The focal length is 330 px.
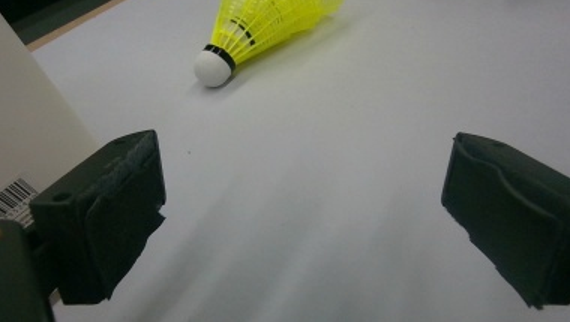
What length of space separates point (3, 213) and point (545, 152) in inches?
9.09

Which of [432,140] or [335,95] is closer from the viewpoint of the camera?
[432,140]

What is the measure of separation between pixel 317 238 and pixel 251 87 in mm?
130

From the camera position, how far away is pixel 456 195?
3.40 inches

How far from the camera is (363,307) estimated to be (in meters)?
0.120

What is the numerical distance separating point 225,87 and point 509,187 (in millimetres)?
200

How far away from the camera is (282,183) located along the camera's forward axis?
0.548 feet

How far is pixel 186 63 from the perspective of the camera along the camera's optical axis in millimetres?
274

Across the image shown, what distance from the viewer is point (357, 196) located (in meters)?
0.154

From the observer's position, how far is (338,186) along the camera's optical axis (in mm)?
160

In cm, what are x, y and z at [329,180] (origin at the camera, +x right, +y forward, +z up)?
(2.2, 16.3, -1.0)

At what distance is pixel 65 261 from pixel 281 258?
0.285 ft

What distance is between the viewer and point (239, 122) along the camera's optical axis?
0.679 ft

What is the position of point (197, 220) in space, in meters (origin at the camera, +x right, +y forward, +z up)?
(-0.043, 0.159, -0.029)

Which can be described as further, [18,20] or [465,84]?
[18,20]

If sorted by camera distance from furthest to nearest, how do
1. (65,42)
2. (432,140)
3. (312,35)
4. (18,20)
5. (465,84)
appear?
(18,20) > (65,42) > (312,35) > (465,84) > (432,140)

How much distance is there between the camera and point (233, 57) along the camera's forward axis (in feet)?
0.751

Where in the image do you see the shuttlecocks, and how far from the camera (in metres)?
(272, 15), 0.234 metres
